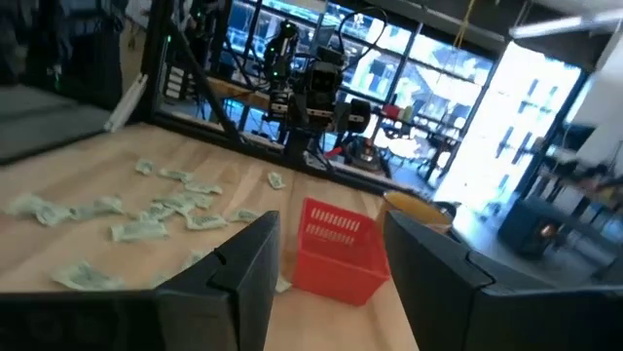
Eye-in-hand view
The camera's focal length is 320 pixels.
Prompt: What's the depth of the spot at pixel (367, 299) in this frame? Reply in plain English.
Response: The depth at the spot at pixel (367, 299) is 0.37 m.

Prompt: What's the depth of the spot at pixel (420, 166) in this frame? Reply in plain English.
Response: The depth at the spot at pixel (420, 166) is 4.27 m.

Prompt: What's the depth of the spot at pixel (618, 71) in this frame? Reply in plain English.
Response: The depth at the spot at pixel (618, 71) is 3.39 m.

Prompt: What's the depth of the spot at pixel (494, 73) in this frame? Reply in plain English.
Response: The depth at the spot at pixel (494, 73) is 3.97 m.

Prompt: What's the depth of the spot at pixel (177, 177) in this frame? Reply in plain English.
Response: The depth at the spot at pixel (177, 177) is 0.52 m.

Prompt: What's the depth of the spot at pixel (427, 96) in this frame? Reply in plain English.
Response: The depth at the spot at pixel (427, 96) is 4.12 m.

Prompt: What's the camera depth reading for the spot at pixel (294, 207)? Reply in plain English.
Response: The spot at pixel (294, 207) has a depth from the camera of 0.57 m.

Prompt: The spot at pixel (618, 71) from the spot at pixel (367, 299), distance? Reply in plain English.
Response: The spot at pixel (618, 71) and the spot at pixel (367, 299) sit about 4.62 m from each other.

